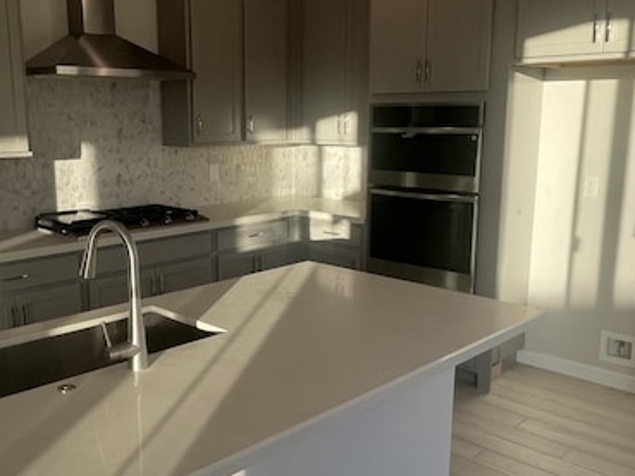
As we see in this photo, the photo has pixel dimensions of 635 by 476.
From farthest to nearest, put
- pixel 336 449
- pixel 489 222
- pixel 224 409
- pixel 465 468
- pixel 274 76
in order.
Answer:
pixel 274 76 > pixel 489 222 > pixel 465 468 > pixel 336 449 > pixel 224 409

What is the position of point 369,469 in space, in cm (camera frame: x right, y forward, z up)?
(17, 226, -75)

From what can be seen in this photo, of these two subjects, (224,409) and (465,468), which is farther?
(465,468)

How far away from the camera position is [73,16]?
3883 mm

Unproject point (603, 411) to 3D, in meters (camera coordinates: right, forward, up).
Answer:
(1.51, 3.75, -0.92)

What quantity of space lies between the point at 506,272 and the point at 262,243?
1.51 meters

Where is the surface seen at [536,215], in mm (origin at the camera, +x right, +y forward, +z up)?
(1322, 4322, 133)

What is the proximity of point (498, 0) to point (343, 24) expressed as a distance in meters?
1.20

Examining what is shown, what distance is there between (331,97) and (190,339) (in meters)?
2.89

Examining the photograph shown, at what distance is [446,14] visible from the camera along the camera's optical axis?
12.7ft

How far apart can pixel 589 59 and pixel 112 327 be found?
8.82 feet

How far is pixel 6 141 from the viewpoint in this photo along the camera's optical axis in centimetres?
347

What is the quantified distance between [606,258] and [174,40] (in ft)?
9.38

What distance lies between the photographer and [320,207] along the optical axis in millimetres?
4813

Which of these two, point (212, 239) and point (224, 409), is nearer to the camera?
point (224, 409)

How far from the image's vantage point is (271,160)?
5208 millimetres

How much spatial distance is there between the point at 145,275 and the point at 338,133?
67.4 inches

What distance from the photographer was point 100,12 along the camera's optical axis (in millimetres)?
3884

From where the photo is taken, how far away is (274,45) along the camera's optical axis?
472 cm

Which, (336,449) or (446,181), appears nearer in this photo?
(336,449)

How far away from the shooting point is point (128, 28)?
4.21m

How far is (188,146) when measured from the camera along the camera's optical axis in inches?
172

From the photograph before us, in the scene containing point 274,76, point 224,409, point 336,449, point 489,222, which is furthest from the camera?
point 274,76
